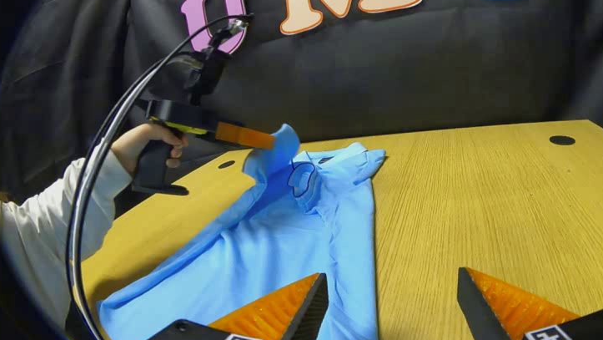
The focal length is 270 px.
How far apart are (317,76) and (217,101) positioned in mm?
356

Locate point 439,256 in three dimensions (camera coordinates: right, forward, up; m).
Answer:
(0.129, 0.224, -0.100)

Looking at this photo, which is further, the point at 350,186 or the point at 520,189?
the point at 350,186

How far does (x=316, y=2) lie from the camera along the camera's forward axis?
0.553m

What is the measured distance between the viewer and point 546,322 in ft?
0.174

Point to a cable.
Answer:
(105,145)

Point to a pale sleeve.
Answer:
[46,229]

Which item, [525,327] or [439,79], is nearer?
[525,327]

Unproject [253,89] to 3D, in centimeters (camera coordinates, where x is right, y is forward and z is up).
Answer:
(-15.1, 74.6, 25.6)

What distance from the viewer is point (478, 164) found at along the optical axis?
1.185 ft

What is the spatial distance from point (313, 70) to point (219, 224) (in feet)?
1.555

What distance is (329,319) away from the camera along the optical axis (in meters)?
0.196

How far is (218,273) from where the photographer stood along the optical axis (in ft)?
0.998

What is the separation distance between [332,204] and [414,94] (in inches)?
15.14

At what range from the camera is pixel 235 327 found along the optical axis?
92mm

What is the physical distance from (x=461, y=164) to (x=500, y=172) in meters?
0.072

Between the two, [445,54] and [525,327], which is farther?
[445,54]

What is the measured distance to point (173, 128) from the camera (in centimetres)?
30.0

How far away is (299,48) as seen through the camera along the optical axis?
631 millimetres
